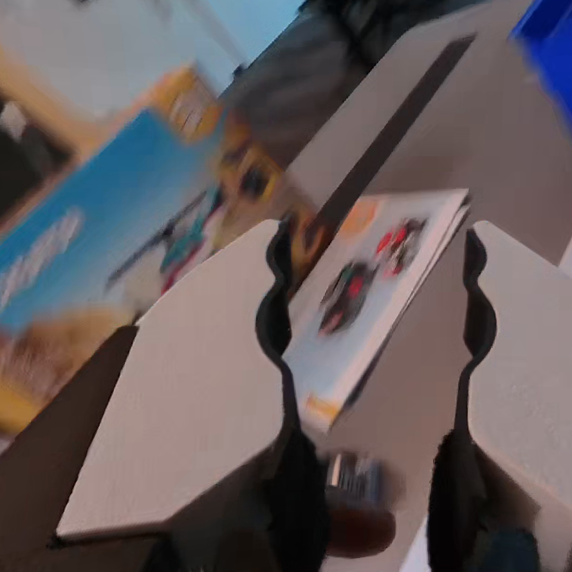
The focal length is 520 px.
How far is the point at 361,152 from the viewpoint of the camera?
0.58 metres

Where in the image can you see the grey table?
(518,129)

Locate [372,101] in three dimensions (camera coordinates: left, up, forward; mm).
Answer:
(-126, 246, 664)

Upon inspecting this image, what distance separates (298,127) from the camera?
304.5 cm

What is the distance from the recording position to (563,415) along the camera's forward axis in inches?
2.72

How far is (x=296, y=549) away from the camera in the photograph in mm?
253

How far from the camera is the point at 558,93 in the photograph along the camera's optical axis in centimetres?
31.8

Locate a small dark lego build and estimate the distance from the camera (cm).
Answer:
[358,490], 27.1 cm

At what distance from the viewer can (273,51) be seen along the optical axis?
5.01m

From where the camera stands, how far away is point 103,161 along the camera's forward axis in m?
0.37

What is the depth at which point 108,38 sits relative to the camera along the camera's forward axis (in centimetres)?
448.6

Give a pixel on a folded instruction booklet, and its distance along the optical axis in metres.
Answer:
(364, 289), 0.402 metres
